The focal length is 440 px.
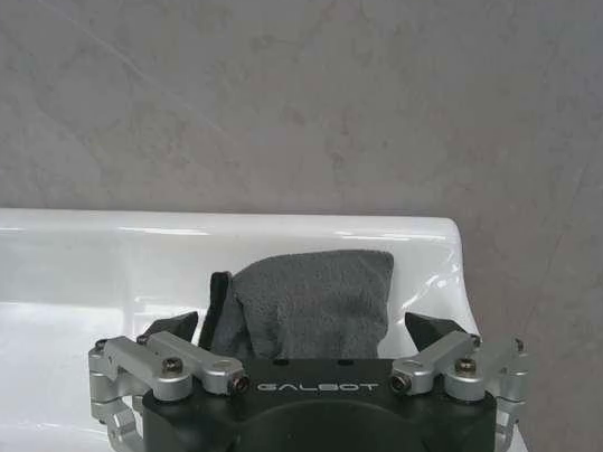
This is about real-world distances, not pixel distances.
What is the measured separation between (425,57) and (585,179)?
0.448 feet

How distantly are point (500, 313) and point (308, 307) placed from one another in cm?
18.9

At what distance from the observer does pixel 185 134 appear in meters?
0.27

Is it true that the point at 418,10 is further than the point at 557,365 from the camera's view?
No

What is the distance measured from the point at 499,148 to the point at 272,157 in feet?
0.46

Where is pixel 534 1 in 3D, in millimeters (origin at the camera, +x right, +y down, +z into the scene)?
(122, -118, 230)

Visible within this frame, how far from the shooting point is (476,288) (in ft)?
1.10

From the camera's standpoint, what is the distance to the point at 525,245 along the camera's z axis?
31.3 centimetres

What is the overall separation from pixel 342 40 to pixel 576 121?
0.15m

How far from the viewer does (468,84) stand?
0.830 feet

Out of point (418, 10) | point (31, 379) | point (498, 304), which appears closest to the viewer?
point (418, 10)

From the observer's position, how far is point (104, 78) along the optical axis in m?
0.25

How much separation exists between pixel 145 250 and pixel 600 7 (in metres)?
0.30

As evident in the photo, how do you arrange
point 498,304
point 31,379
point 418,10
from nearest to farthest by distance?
1. point 418,10
2. point 31,379
3. point 498,304

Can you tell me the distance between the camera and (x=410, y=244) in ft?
0.93

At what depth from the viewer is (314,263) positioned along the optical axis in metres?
0.26

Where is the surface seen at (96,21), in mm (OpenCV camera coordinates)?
(-115, -114, 234)

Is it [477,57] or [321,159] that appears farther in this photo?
[321,159]

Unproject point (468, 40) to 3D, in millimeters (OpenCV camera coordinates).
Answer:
(91, -102, 240)

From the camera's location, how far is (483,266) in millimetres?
323

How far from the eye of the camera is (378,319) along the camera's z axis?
24.3 centimetres

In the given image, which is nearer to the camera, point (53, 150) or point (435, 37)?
point (435, 37)

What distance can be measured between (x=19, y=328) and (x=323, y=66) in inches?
10.68
